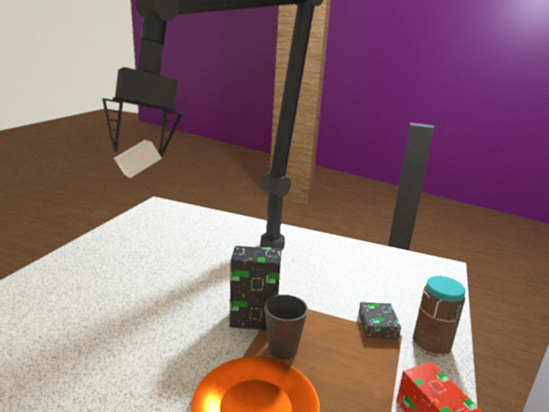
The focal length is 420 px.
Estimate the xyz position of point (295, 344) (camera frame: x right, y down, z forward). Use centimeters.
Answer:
(4.1, 26.9, 82.5)

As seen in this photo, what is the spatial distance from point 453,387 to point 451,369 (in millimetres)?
151

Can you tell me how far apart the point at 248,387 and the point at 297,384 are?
0.288ft

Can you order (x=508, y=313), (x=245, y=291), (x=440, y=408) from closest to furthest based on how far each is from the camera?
(x=440, y=408) < (x=245, y=291) < (x=508, y=313)

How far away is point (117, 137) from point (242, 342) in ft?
1.56

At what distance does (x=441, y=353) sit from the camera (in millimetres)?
859

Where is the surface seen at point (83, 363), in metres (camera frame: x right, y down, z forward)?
(-0.359, 0.296, 0.798)

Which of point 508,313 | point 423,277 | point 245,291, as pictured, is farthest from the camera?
point 508,313

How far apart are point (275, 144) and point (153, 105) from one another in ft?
1.32

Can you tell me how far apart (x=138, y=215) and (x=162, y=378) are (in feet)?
2.42

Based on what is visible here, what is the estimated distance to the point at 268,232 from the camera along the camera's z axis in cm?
122.1

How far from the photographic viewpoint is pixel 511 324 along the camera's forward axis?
2.07 meters

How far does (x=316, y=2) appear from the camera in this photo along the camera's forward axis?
40.77 inches

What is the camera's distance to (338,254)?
4.067 ft

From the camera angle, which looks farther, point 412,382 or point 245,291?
point 245,291

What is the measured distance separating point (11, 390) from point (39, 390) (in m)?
0.05

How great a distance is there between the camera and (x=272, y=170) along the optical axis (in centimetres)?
115.8

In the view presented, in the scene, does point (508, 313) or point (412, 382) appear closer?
point (412, 382)

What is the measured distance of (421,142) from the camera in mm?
1913

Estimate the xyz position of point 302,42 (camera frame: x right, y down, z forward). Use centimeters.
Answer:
(7.0, -40.8, 106.0)

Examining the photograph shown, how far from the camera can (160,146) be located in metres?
0.84

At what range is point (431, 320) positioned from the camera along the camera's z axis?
2.751ft

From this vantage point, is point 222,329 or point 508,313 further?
point 508,313
